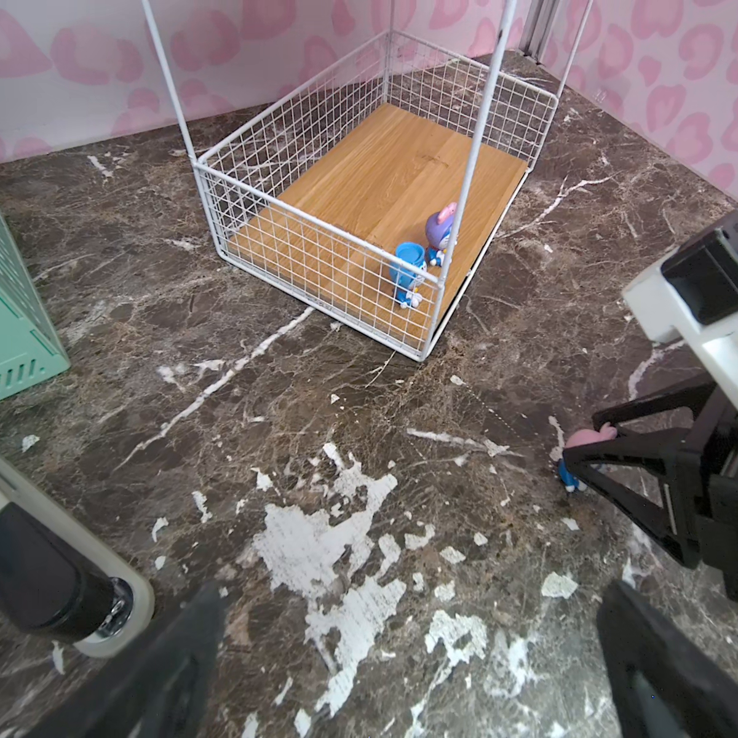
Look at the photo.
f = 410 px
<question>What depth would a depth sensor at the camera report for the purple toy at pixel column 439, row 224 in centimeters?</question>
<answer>34</answer>
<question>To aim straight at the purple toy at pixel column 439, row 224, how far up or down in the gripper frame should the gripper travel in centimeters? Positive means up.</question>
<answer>3</answer>
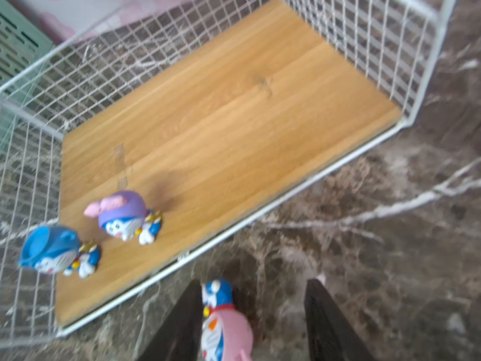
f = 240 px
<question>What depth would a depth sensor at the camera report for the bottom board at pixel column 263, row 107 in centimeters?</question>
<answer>21</answer>
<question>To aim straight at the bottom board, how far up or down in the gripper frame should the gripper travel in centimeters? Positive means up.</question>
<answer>3</answer>
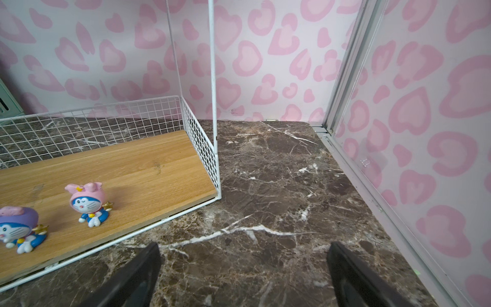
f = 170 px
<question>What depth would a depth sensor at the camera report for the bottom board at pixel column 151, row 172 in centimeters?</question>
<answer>27</answer>
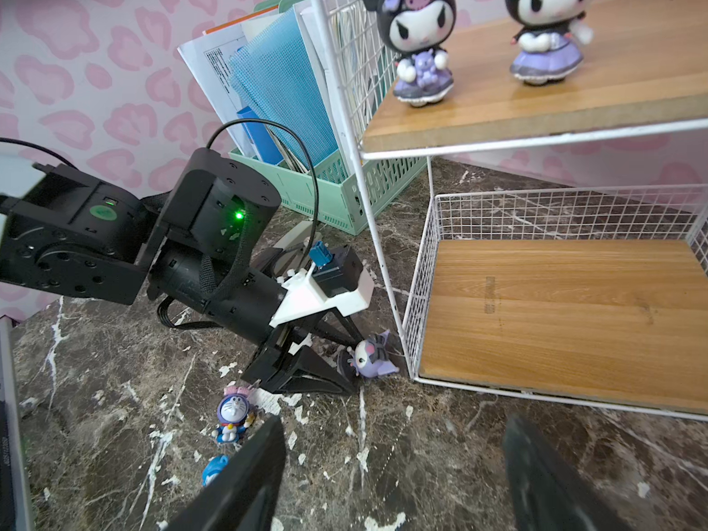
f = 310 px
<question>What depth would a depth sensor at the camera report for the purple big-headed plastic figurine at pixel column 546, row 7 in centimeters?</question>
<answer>12</answer>
